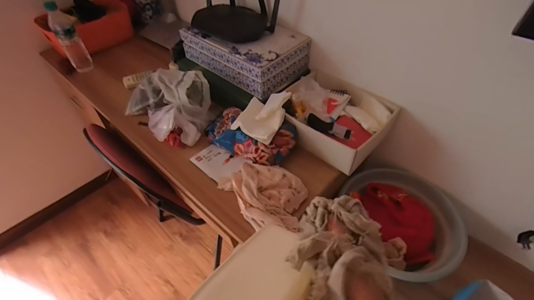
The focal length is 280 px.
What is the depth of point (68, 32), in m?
0.915
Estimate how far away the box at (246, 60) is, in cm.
84.3
